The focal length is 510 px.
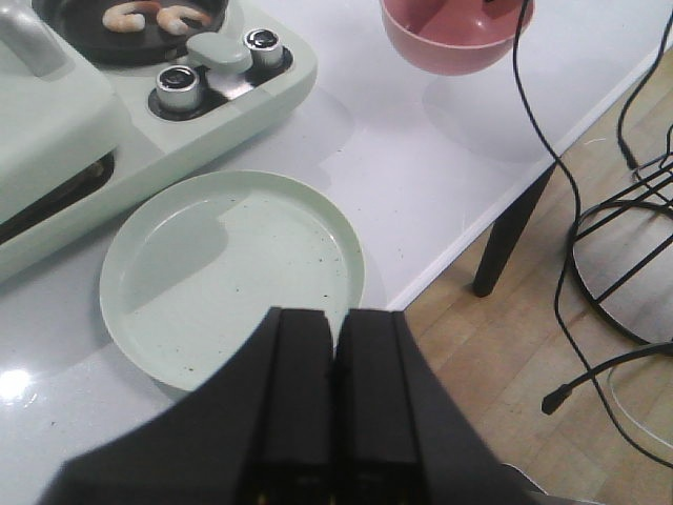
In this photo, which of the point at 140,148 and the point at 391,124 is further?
the point at 391,124

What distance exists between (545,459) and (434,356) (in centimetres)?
30.3

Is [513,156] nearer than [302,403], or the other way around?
[302,403]

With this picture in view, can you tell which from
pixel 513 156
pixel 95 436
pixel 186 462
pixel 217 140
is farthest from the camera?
pixel 513 156

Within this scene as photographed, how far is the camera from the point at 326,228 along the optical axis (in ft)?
1.355

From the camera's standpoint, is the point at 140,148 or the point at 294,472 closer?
the point at 294,472

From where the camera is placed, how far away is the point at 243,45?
1.284 ft

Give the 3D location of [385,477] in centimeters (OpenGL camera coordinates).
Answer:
(0.6, -3.3, -6.9)

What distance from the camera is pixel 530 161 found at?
48.6 cm

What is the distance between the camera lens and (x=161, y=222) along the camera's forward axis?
0.401m

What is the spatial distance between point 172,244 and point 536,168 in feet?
1.084

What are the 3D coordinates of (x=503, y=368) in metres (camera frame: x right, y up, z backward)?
(0.386, -0.324, -1.205)

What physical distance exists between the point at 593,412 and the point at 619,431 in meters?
0.062

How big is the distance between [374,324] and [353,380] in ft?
0.069

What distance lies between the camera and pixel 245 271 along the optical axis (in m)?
0.386

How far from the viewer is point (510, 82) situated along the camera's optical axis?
1.816 feet

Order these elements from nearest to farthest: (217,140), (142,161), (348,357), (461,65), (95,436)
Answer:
(348,357), (95,436), (142,161), (217,140), (461,65)

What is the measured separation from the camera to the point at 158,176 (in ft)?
1.262

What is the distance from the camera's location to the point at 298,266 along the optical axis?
1.287ft

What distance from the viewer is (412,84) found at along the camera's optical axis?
1.763ft

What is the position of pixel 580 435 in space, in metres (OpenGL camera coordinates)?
(0.530, -0.447, -1.131)

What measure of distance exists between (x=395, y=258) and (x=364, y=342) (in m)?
0.315

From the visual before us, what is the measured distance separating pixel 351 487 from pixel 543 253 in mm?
1453
